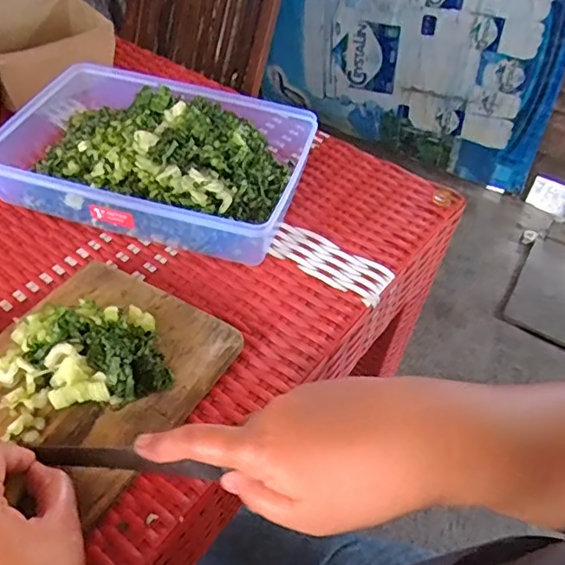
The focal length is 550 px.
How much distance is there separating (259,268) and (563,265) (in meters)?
1.403

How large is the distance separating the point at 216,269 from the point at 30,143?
260 millimetres

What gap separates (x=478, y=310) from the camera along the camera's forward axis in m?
1.455

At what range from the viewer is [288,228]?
20.20 inches

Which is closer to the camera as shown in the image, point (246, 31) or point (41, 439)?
point (41, 439)

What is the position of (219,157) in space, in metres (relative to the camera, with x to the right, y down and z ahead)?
(-0.056, -0.112, 0.489)

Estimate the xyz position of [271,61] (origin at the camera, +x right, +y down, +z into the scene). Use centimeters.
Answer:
(-3.7, -74.3, 185.2)

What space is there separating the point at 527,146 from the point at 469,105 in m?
0.223

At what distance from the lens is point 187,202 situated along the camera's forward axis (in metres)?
0.482

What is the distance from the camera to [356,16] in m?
1.575

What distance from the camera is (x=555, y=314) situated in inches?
58.45

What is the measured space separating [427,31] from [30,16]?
122.1 cm

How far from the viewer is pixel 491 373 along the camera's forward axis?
126.3 cm

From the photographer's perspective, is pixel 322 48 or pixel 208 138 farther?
pixel 322 48

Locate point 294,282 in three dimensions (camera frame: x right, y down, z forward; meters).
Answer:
(0.010, 0.000, 0.468)

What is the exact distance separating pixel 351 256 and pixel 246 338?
132 millimetres

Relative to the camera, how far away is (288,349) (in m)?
0.417

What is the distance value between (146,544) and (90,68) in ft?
1.570

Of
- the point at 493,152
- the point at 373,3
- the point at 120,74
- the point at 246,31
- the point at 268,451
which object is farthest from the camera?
the point at 493,152

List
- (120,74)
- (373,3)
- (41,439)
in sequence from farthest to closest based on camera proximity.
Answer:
1. (373,3)
2. (120,74)
3. (41,439)

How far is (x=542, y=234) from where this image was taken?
170.3 cm

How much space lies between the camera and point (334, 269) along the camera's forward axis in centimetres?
47.9
